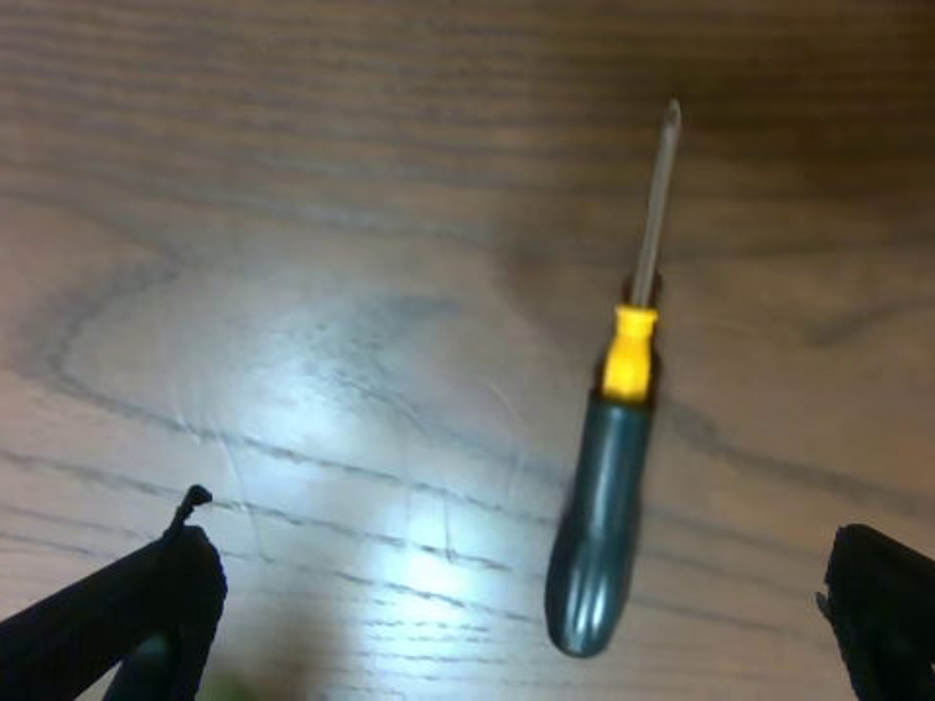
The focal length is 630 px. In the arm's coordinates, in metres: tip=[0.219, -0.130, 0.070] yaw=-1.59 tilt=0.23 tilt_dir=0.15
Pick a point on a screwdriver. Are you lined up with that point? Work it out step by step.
Screwdriver: pixel (604, 509)
Going straight down, the gripper lands at: (531, 411)
Error right in the image ≈ 0.019 m
Error up in the image ≈ -0.022 m
Image right, in the arm's axes = (cos(yaw), sin(yaw)) = (cos(-1.59), sin(-1.59)) = (-0.019, -1.000)
Image up, in the arm's axes = (-sin(yaw), cos(yaw)) = (1.000, -0.019)
Move = error right × image right + error up × image up = 0.019 × (-0.019, -1.000) + (-0.022) × (1.000, -0.019) = (-0.022, -0.019) m
Goal = tip + move = (0.219, -0.130) + (-0.022, -0.019) = (0.197, -0.149) m
Length of the move = √((-0.022)² + (-0.019)²) = 0.029 m
Lined up (within 0.02 m)? 0.029 ≥ 0.02, so no
